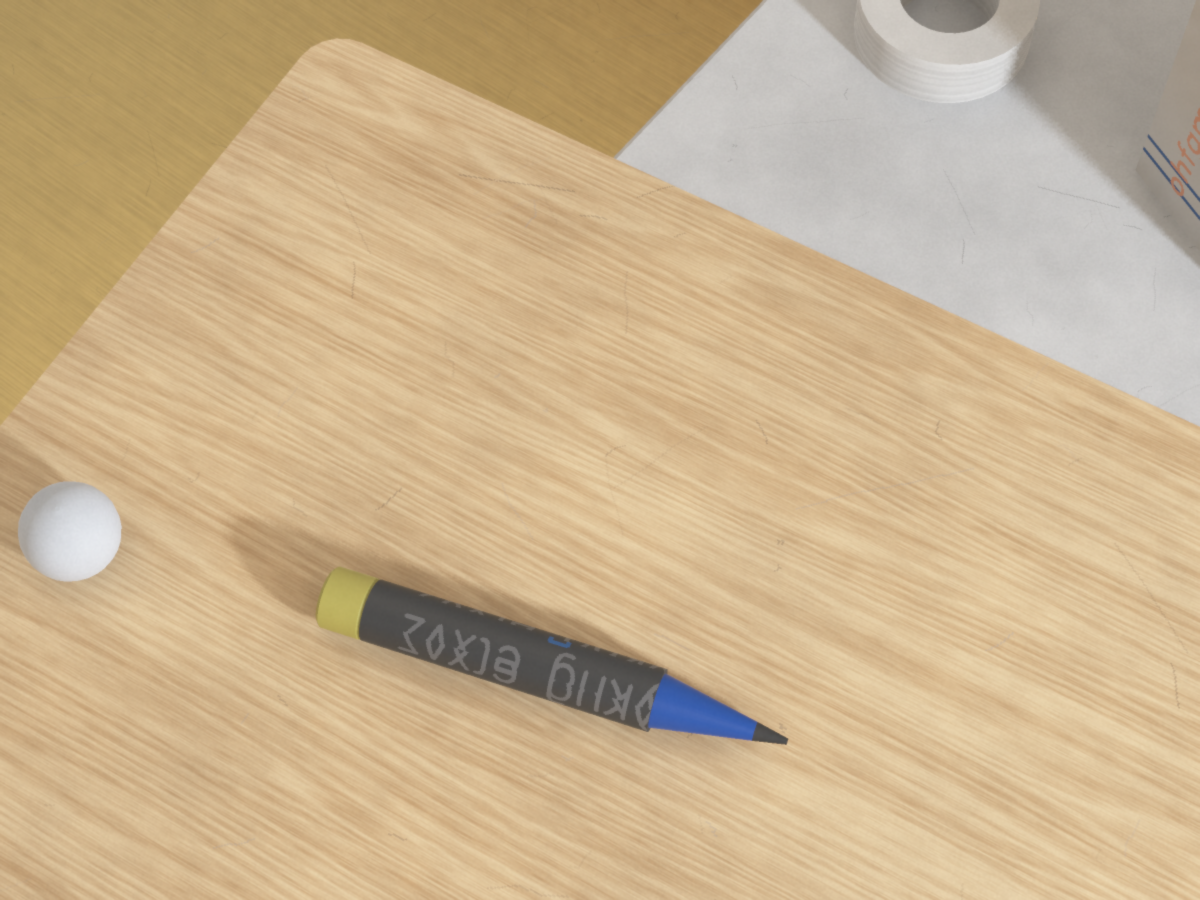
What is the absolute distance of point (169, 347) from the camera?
0.614 metres

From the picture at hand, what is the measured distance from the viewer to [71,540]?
557mm

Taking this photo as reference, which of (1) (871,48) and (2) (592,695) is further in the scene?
(1) (871,48)

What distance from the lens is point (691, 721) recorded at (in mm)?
542

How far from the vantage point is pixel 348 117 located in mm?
654

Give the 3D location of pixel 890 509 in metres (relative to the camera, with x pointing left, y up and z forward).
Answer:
(-0.083, -0.017, 0.585)

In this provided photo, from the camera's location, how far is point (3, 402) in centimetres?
162.5

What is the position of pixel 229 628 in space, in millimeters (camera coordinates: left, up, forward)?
(103, -50, 570)

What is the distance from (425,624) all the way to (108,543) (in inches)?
3.60

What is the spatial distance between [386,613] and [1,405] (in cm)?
115.1

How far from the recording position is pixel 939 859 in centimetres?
53.6

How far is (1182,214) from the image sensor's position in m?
0.625

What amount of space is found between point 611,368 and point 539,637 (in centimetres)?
9.7

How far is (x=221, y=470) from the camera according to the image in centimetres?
59.4

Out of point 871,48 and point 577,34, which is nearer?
point 871,48

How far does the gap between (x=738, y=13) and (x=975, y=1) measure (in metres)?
1.155

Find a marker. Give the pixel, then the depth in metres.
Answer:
[525, 658], 0.546 metres

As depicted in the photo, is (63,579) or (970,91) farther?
(970,91)
